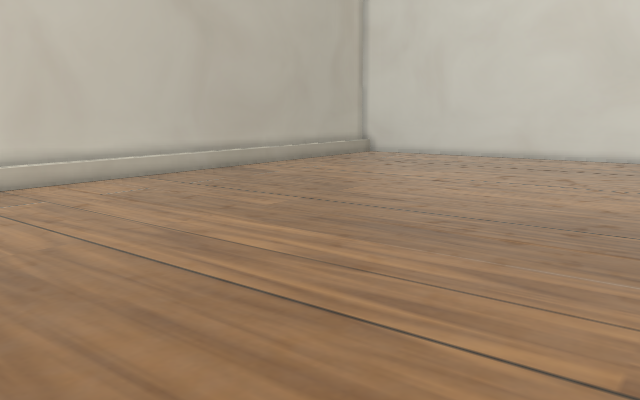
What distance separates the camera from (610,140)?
1967 millimetres

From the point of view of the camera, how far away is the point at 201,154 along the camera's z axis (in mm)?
1809

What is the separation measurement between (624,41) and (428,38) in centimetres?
78.9

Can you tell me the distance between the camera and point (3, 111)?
1.355 metres

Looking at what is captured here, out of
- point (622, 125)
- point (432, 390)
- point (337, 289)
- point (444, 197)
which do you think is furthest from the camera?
point (622, 125)

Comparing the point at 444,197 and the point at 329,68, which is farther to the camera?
the point at 329,68

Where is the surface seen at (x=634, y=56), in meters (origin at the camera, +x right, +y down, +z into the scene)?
(1.136, -0.518, 1.884)

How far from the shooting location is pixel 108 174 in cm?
154.7

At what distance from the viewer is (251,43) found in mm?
2007

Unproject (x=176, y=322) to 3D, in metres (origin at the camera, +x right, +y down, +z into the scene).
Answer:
(-0.134, 0.115, 0.489)

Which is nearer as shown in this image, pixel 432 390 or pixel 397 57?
pixel 432 390

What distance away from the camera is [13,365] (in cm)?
40.7

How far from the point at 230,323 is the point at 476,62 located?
6.696ft

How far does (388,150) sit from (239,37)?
0.961 m

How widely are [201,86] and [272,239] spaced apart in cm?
118.4

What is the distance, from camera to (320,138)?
7.863 feet

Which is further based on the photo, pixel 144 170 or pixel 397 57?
pixel 397 57

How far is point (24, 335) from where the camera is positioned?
0.462 meters

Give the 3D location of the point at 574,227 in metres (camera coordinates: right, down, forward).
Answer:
(0.429, 0.046, 0.879)

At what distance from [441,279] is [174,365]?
0.329m

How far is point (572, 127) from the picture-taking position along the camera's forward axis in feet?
6.703

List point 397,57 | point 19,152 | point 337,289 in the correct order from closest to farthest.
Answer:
point 337,289
point 19,152
point 397,57

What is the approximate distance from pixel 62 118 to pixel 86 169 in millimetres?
156
